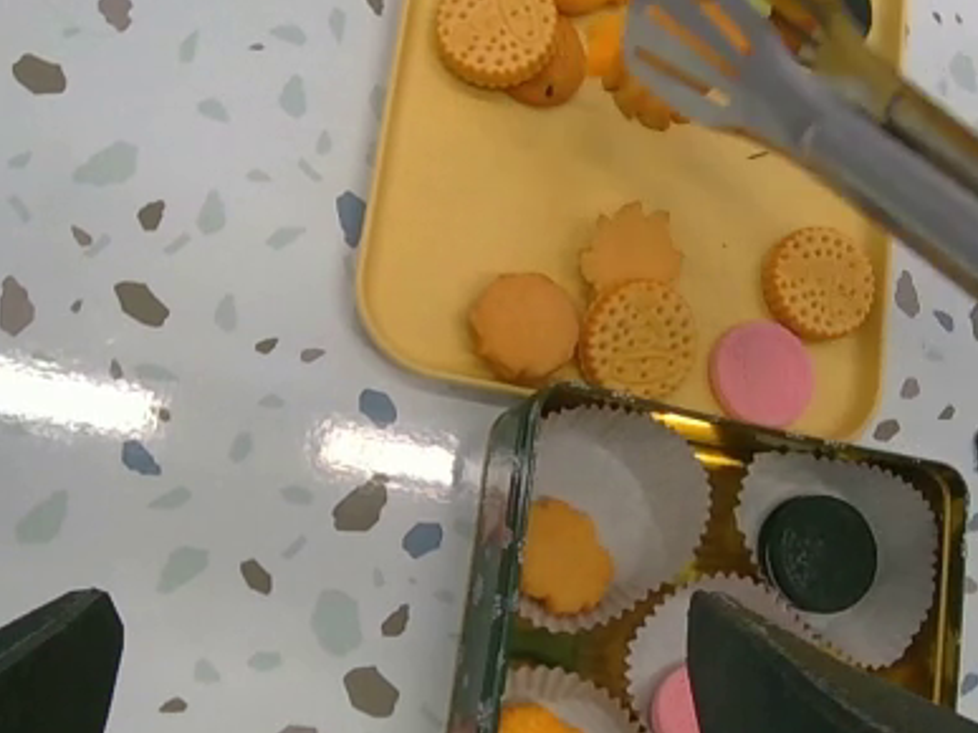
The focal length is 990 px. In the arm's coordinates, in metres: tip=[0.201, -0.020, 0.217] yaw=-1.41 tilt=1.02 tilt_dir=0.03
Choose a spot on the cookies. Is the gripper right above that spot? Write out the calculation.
Cookies: at (496, 24)
Going straight down, the gripper lands at: (296, 609)
Error right in the image ≈ 0.068 m
Error up in the image ≈ 0.223 m
Image right, in the arm's axes = (cos(yaw), sin(yaw)) = (cos(-1.41), sin(-1.41)) = (0.160, -0.987)
Image up, in the arm's axes = (-sin(yaw), cos(yaw)) = (0.987, 0.160)
Move = error right * image right + error up * image up = 0.068 * (0.160, -0.987) + 0.223 * (0.987, 0.160) = (0.231, -0.031) m
Goal = tip + move = (0.201, -0.020) + (0.231, -0.031) = (0.432, -0.051) m
Distance to move = sqrt(0.231^2 + (-0.031)^2) = 0.233 m
Lined up (within 0.02 m)? 0.233 >= 0.02, so no
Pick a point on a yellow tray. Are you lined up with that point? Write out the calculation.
Yellow tray: at (463, 188)
Going straight down, the gripper lands at: (296, 609)
Error right in the image ≈ 0.060 m
Error up in the image ≈ 0.162 m
Image right, in the arm's axes = (cos(yaw), sin(yaw)) = (cos(-1.41), sin(-1.41)) = (0.160, -0.987)
Image up, in the arm's axes = (-sin(yaw), cos(yaw)) = (0.987, 0.160)
Move = error right * image right + error up * image up = 0.060 * (0.160, -0.987) + 0.162 * (0.987, 0.160) = (0.169, -0.033) m
Goal = tip + move = (0.201, -0.020) + (0.169, -0.033) = (0.370, -0.053) m
Distance to move = sqrt(0.169^2 + (-0.033)^2) = 0.172 m
Lined up (within 0.02 m)? 0.172 >= 0.02, so no
